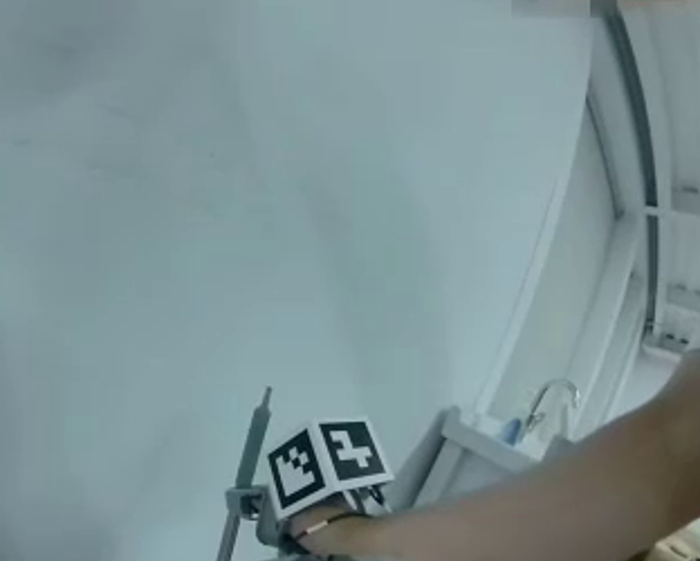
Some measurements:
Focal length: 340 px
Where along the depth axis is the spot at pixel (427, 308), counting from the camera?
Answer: 67.2 centimeters
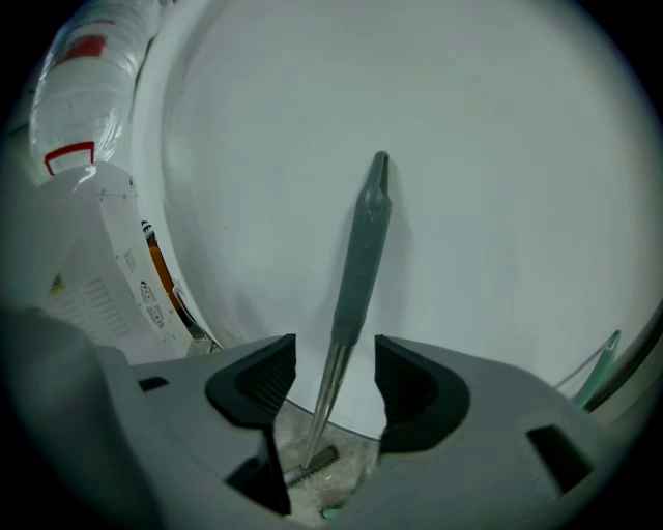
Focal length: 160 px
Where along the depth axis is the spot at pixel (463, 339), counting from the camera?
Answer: 10.1 centimeters
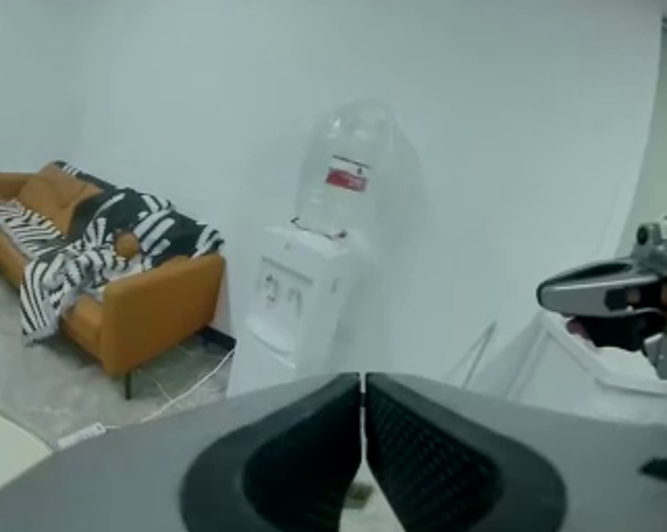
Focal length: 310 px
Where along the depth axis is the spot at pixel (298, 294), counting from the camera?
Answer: 114.4 centimeters
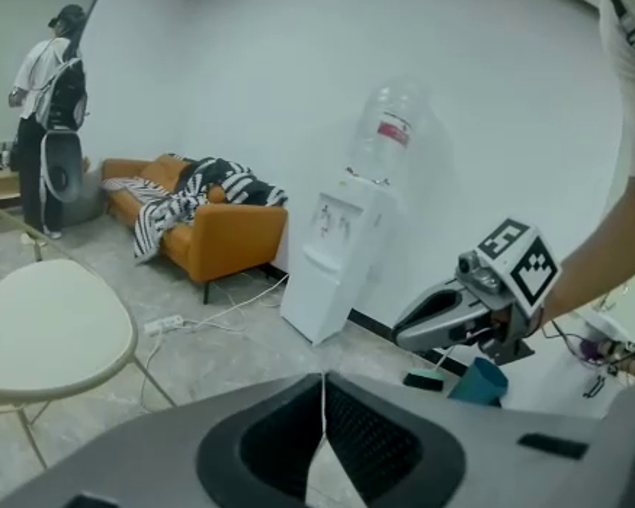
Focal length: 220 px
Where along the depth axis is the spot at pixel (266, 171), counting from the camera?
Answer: 152.2 centimeters
